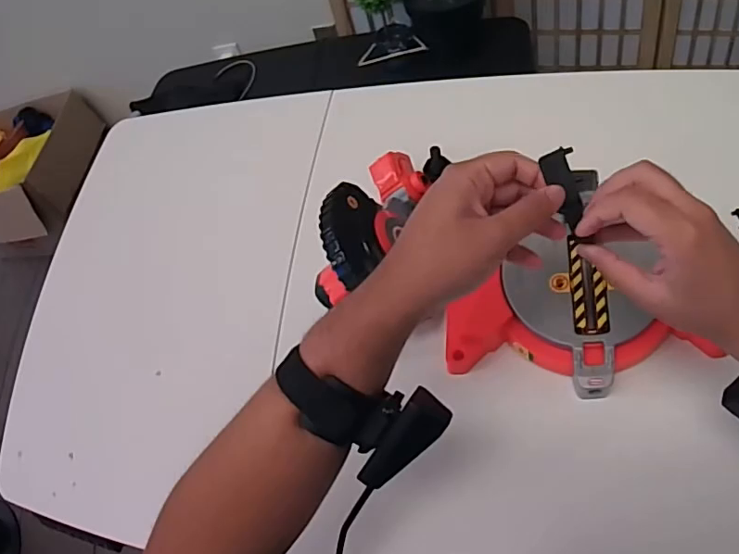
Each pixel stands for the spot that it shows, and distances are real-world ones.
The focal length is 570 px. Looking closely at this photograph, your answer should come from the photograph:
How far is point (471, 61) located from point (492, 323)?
86.1 centimetres

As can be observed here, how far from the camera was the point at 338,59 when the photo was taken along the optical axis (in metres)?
1.283

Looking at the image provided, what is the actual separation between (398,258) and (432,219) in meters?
0.030

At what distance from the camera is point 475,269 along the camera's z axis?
0.321 metres

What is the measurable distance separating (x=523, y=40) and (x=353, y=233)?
92.2 cm

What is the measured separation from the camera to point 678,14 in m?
1.104

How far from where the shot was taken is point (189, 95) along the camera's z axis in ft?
4.309

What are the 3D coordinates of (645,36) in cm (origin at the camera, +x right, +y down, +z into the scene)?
(65.4, -58.8, 117.6)

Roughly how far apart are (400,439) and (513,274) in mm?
216

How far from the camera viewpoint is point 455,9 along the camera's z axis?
3.626ft

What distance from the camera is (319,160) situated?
2.265 feet

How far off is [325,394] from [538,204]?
166mm

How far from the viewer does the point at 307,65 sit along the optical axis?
4.234 ft

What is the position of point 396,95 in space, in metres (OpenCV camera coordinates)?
(0.031, -0.244, 0.745)

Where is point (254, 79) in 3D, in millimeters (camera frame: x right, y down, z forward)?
(-297, -462, 1310)

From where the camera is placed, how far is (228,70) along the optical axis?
1.395 metres

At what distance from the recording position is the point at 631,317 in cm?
44.5
